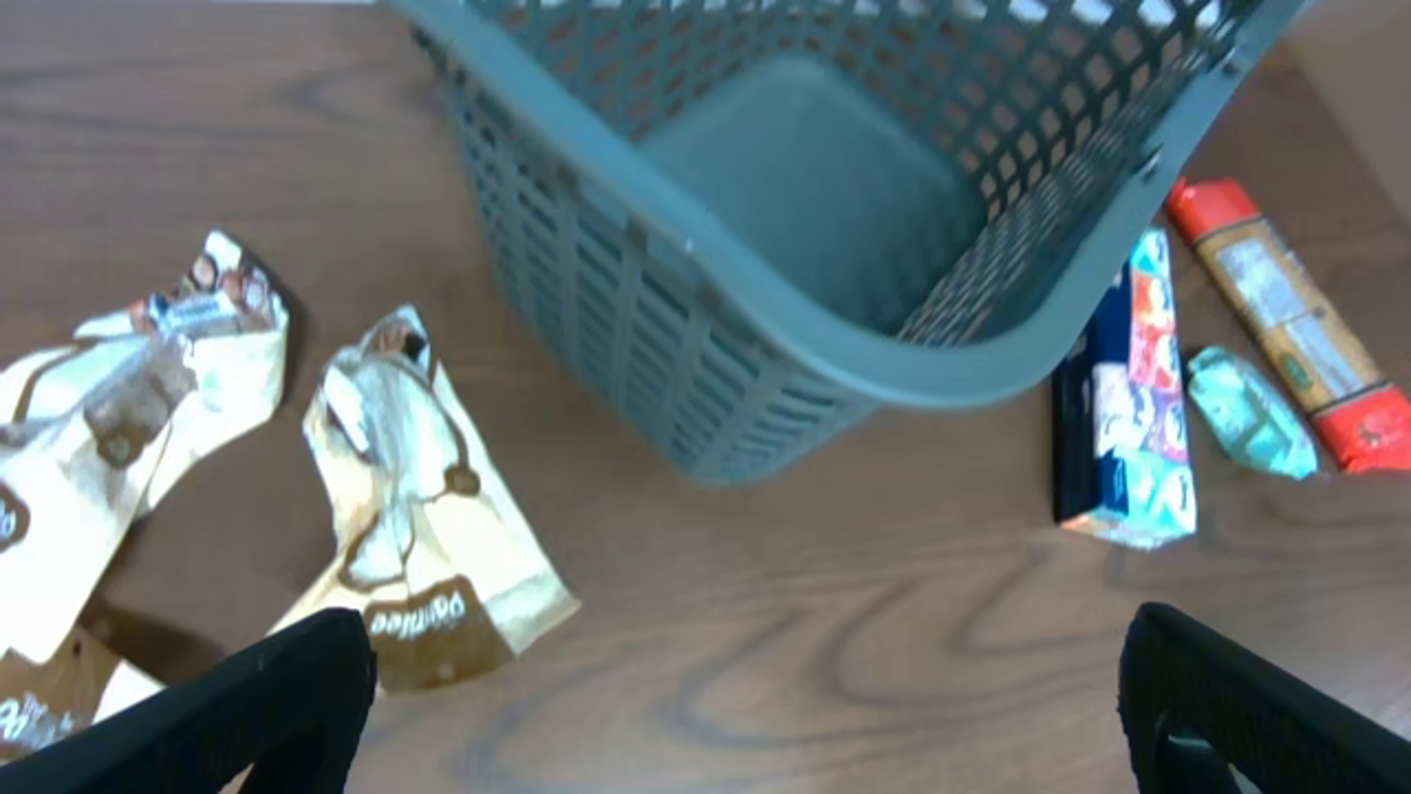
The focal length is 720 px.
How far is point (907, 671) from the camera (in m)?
0.452
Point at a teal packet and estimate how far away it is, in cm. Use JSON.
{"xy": [1257, 426], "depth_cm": 55.6}
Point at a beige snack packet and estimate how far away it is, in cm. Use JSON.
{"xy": [444, 574], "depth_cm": 40.1}
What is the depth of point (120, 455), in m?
0.372
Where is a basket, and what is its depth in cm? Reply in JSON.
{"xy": [821, 195], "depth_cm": 56.0}
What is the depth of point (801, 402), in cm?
27.3
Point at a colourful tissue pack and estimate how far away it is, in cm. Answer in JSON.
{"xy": [1125, 486], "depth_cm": 48.1}
